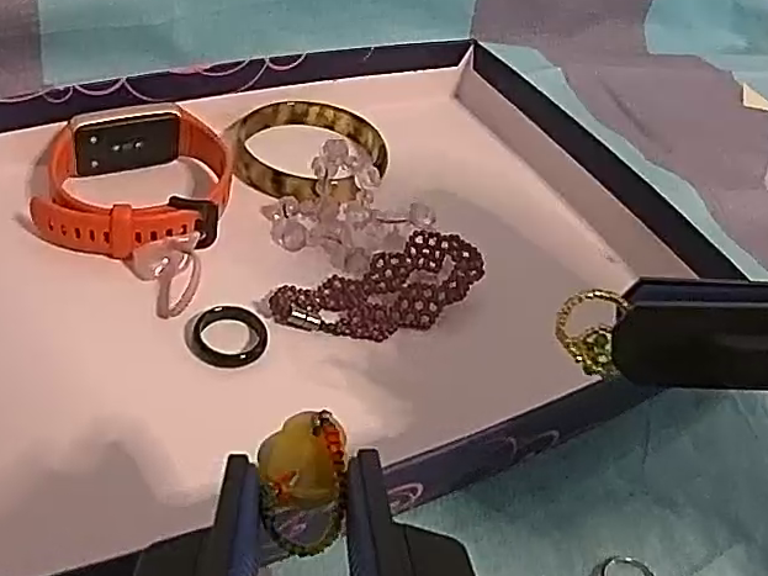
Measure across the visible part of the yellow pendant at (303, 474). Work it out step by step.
Physical size ≈ 2.5 cm
Edge pixels: (298, 413), (311, 555)
Size in pixels = sqrt((311 - 298)^2 + (555 - 413)^2) = 143 px
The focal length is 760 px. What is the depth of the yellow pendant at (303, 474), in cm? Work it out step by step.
Distance = focal length * physical size / size in pixels = 760 * 2.5 / 143 = 13.3 cm
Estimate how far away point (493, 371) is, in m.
0.23
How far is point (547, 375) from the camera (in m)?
0.23
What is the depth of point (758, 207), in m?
0.33
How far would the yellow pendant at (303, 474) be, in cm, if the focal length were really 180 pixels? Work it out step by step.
Distance = focal length * physical size / size in pixels = 180 * 2.5 / 143 = 3.1 cm
